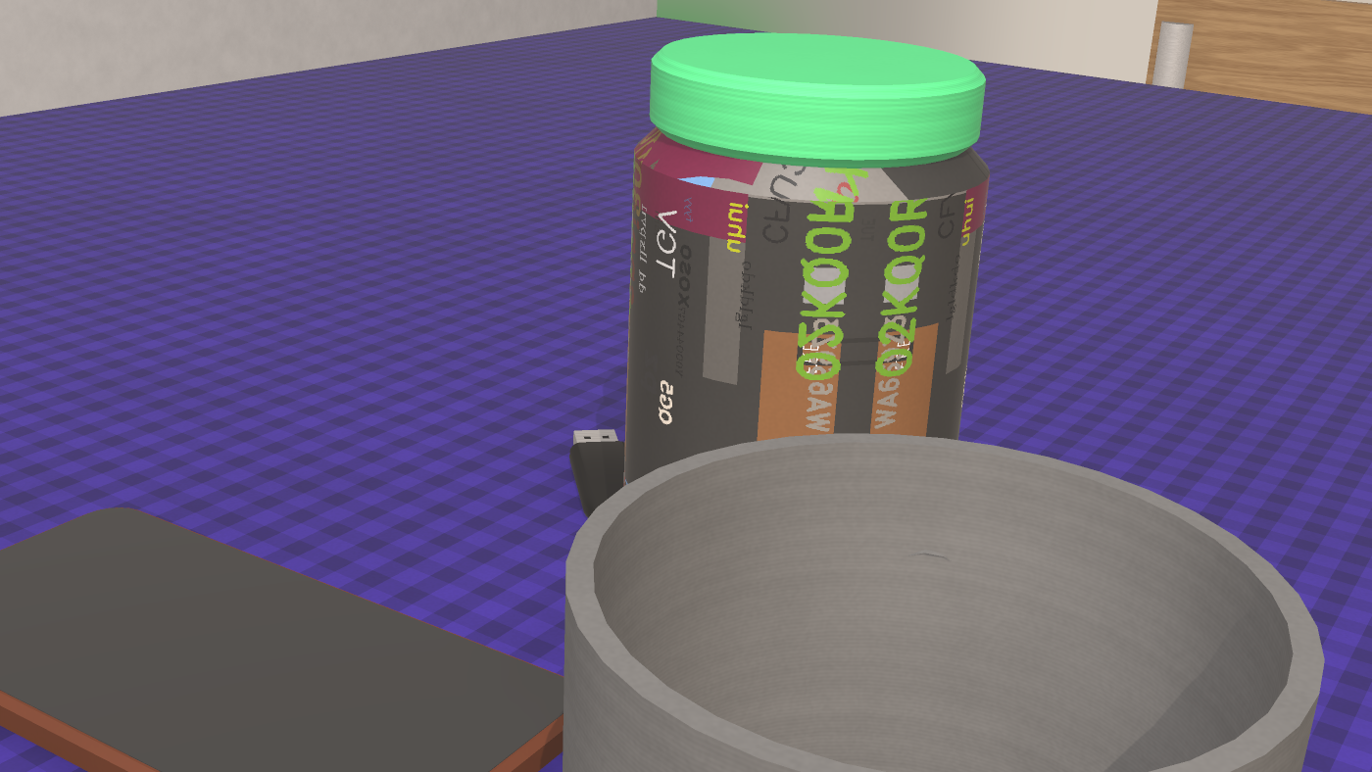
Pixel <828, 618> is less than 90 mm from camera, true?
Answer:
No.
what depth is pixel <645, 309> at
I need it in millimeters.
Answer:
I'd estimate 298 mm.
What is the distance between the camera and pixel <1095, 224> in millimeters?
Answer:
Looks like 708 mm.
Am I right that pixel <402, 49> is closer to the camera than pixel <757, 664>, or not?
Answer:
No.
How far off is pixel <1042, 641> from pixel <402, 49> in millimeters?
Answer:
roughly 3992 mm
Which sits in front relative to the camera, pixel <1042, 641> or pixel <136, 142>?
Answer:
Pixel <1042, 641>, I think.
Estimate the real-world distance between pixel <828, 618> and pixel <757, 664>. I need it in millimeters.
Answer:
Looks like 12 mm.
